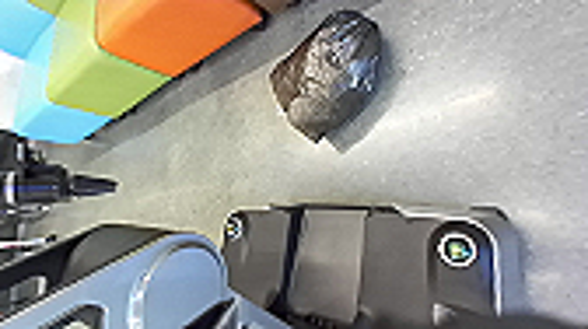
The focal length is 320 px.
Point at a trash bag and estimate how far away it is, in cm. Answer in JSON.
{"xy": [330, 78], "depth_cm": 86.3}
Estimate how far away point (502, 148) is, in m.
0.75
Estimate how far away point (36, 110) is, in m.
1.65
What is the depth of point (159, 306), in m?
0.27
